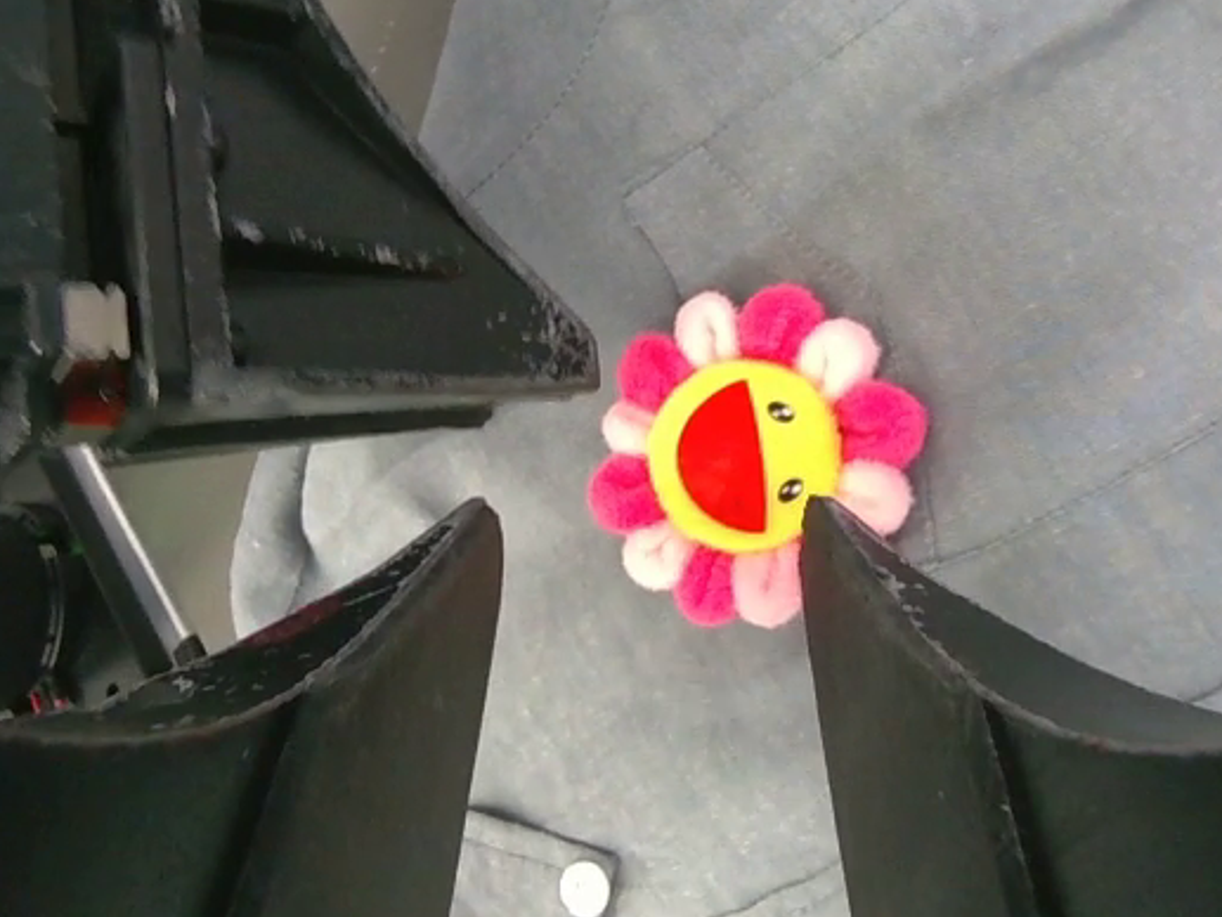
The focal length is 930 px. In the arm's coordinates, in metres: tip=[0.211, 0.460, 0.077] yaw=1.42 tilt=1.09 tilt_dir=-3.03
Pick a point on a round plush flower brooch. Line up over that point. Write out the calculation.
Round plush flower brooch: pixel (755, 412)
Spot straight below the gripper: (748, 516)
Gap right in the image ≈ 0.001 m
Gap up in the image ≈ 0.021 m
Image right, in the arm's axes = (cos(yaw), sin(yaw)) = (cos(1.42), sin(1.42)) = (0.150, 0.989)
Image up, in the arm's axes = (-sin(yaw), cos(yaw)) = (-0.989, 0.150)
Move = gap right · image right + gap up · image up = 0.001 · (0.150, 0.989) + 0.021 · (-0.989, 0.150) = (-0.021, 0.004) m
New position = tip + move = (0.211, 0.460) + (-0.021, 0.004) = (0.190, 0.464) m
Length of the move = √((-0.021)² + 0.004²) = 0.021 m
Lined up before moving (within 0.02 m)? 0.021 ≥ 0.02, so no
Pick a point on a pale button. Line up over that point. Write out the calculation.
Pale button: pixel (587, 885)
Spot straight below the gripper: (748, 516)
Gap right in the image ≈ -0.046 m
Gap up in the image ≈ -0.084 m
Image right, in the arm's axes = (cos(yaw), sin(yaw)) = (cos(1.42), sin(1.42)) = (0.150, 0.989)
Image up, in the arm's axes = (-sin(yaw), cos(yaw)) = (-0.989, 0.150)
Move = gap right · image right + gap up · image up = -0.046 · (0.150, 0.989) + (-0.084) · (-0.989, 0.150) = (0.076, -0.058) m
New position = tip + move = (0.211, 0.460) + (0.076, -0.058) = (0.287, 0.402) m
Length of the move = √(0.076² + (-0.058)²) = 0.096 m
Lined up before moving (within 0.02 m)? 0.096 ≥ 0.02, so no
